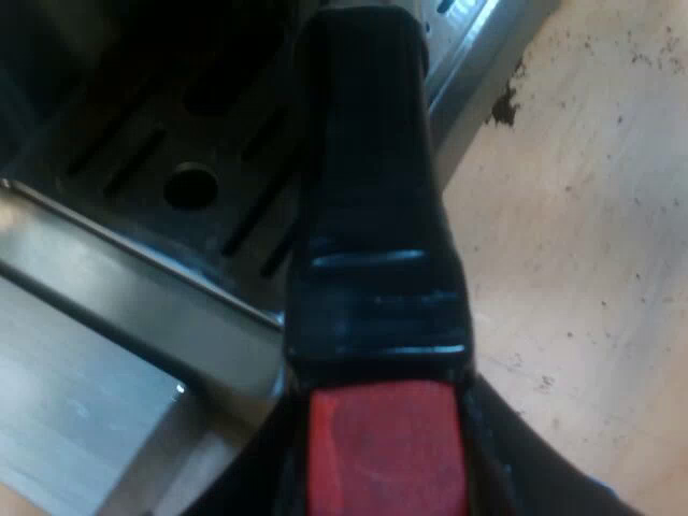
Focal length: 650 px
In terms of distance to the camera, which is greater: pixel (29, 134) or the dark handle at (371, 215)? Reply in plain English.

Farther: pixel (29, 134)

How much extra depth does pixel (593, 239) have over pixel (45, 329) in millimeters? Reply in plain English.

By about 87 mm.

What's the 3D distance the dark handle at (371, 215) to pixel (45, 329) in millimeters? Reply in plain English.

My estimate is 153 mm.

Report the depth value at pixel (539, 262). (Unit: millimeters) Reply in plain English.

Around 291 mm.

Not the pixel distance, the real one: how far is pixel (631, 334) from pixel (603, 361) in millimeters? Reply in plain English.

Around 18 mm.

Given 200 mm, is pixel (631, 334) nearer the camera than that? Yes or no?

no

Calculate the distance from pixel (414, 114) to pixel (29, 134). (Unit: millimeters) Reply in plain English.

roughly 174 mm

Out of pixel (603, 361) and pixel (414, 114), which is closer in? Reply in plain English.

Pixel (414, 114), I think.

